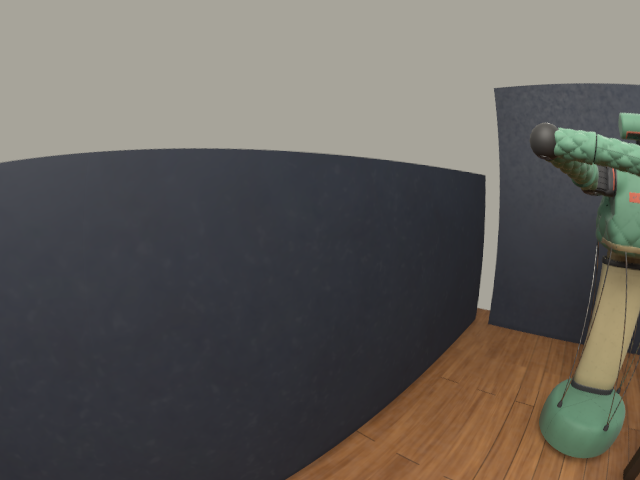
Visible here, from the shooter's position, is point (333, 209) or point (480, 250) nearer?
point (333, 209)

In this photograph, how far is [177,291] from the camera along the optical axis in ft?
2.41

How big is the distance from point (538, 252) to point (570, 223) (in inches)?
15.19

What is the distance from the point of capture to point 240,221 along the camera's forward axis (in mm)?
850

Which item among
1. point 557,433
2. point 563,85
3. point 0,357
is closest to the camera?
point 0,357

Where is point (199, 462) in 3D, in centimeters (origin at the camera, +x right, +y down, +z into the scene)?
(-41.9, 77.3, 78.9)

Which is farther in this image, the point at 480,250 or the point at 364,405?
the point at 480,250

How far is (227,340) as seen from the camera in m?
0.85

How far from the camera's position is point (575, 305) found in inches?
73.63

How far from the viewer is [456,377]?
1.80 metres

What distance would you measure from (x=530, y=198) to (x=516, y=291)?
83.5 cm

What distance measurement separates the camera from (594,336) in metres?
1.05

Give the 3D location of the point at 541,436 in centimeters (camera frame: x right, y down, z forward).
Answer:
(120.8, 107.2, 107.8)

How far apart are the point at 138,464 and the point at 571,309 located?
300.0 centimetres

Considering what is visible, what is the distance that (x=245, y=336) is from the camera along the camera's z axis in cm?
89.7

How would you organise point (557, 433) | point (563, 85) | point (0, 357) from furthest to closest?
point (563, 85) > point (557, 433) > point (0, 357)

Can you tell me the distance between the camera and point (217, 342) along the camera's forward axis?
2.720ft

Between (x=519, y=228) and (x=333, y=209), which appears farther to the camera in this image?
(x=519, y=228)

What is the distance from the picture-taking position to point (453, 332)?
7.282 ft

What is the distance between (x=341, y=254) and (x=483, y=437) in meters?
1.28

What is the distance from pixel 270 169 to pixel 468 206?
1.79 meters

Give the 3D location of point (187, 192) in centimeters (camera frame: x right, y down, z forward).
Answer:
(-34.6, -12.4, 72.9)

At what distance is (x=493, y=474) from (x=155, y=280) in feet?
5.30
